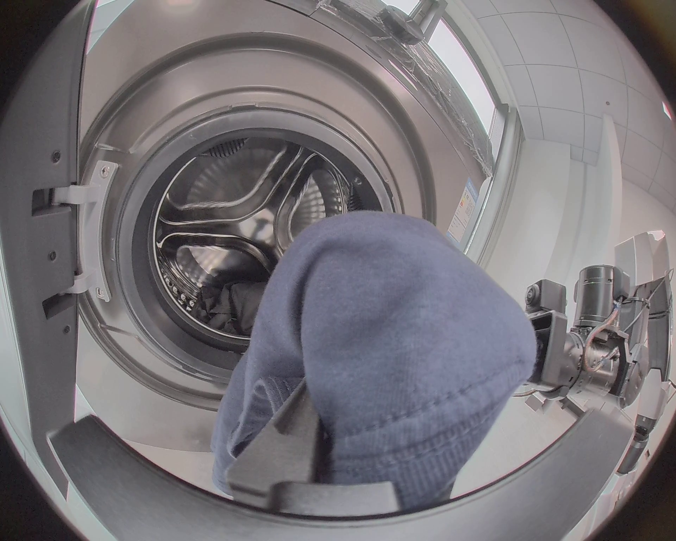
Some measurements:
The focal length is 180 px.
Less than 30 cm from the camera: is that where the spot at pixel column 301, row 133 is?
Yes
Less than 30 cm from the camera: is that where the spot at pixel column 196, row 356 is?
Yes
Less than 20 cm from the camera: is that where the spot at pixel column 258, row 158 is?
No
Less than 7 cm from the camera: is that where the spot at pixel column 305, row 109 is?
No
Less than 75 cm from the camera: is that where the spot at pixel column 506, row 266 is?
No
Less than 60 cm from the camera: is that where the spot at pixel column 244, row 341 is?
Yes
